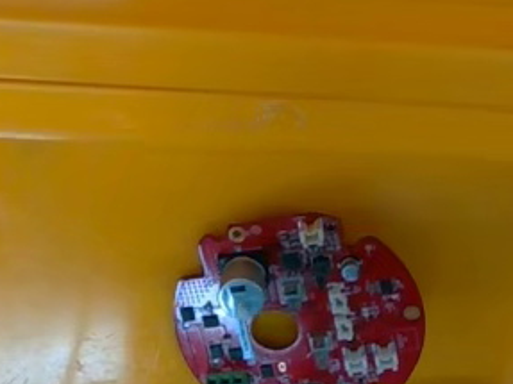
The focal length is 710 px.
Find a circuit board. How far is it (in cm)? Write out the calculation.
Location: (356, 318)
Edges: (174, 312), (423, 327)
Span in pixels = √((423 − 174)² + (327 − 312)²) = 249 px
Actual span ≈ 9.2 cm
Depth = focal length × actual span ÷ span in pixels = 710 × 9.2 ÷ 249 = 26.2 cm
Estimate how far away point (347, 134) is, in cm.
17.9
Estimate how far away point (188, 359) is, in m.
0.27
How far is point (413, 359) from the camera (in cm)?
25.9
